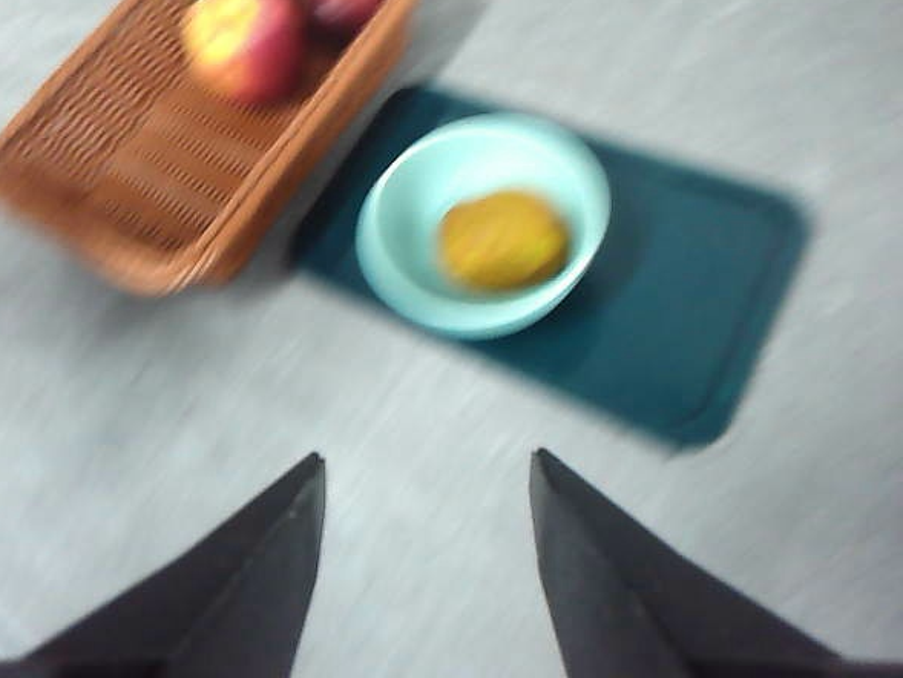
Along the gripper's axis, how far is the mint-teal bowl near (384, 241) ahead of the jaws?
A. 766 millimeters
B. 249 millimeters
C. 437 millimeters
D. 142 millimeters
B
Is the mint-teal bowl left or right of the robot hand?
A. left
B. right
A
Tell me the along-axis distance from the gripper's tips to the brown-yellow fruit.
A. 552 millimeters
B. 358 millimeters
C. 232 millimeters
C
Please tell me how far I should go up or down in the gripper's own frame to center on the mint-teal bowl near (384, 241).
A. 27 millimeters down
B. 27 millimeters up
A
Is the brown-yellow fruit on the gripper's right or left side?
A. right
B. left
A
